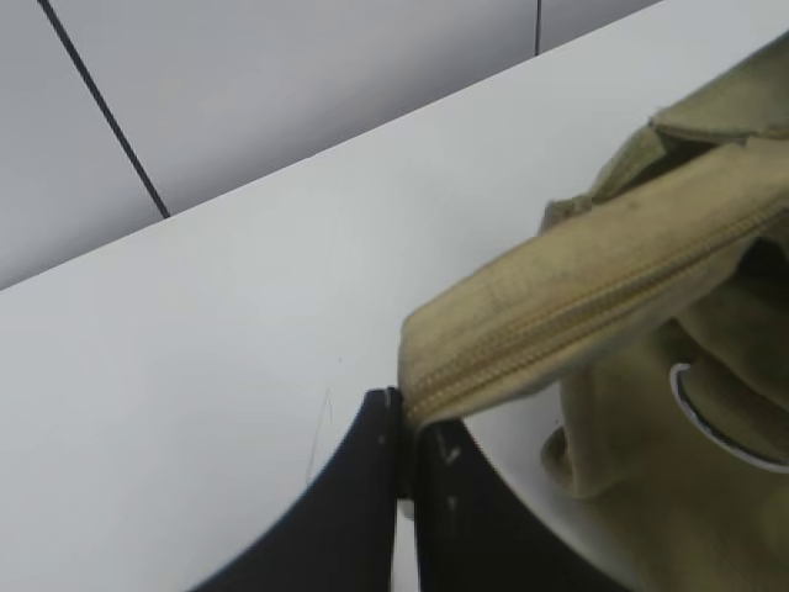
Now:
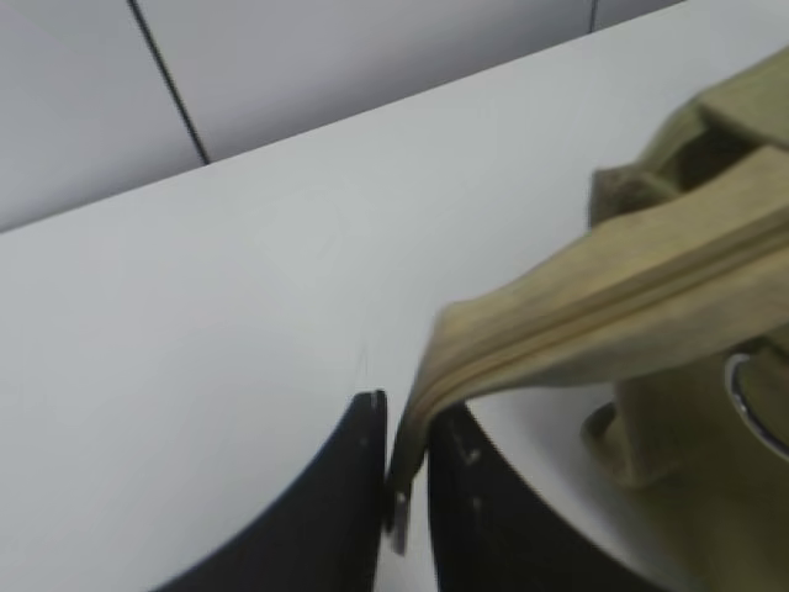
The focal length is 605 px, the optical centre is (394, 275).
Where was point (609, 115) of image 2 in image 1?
[557, 135]
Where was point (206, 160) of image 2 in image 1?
[166, 214]
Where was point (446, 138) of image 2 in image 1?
[402, 171]
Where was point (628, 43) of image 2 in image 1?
[570, 64]
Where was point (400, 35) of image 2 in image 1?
[348, 74]
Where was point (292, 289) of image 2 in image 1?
[258, 336]
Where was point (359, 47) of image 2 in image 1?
[309, 90]
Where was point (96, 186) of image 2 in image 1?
[57, 250]
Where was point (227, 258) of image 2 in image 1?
[191, 310]
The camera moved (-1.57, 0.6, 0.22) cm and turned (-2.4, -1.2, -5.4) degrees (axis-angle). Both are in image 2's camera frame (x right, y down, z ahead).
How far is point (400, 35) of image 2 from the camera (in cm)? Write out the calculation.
Match in image 1: (348, 74)
Lens distortion: small
Corrected for the turn = (348, 74) rotated by (2.4, 1.2, 5.4) degrees = (381, 43)
Disparity in x = 381 - 400 = -19 px
Pixels from centre = 381 - 394 = -13 px
Depth = (focal length * move right - pixels from centre * move ahead) / disparity = (605 * (-1.57) - (-13) * 0.22) / (-19) = (-949.85 - (-2.86)) / (-19) = -946.99 / (-19) = 49.8 cm
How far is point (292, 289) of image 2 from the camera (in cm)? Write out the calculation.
Match in image 1: (258, 336)
Lens distortion: small
Corrected for the turn = (258, 336) rotated by (2.4, 1.2, 5.4) degrees = (268, 298)
Disparity in x = 268 - 292 = -24 px
Pixels from centre = 268 - 394 = -126 px
Depth = (focal length * move right - pixels from centre * move ahead) / disparity = (605 * (-1.57) - (-126) * 0.22) / (-24) = (-949.85 - (-27.72)) / (-24) = -922.13 / (-24) = 38.4 cm
